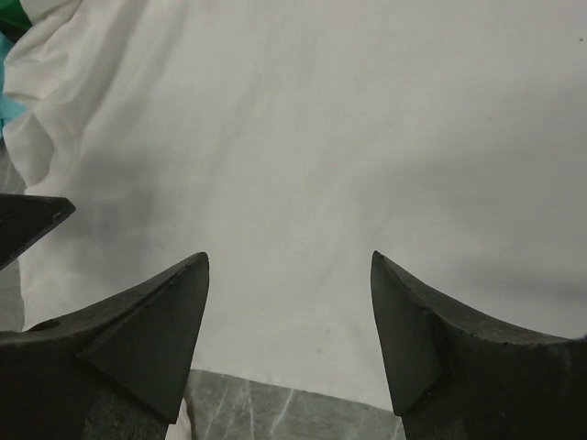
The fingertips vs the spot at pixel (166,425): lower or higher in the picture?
Higher.
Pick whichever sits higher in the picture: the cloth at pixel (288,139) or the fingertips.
The cloth at pixel (288,139).
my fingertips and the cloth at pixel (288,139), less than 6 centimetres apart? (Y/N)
N.
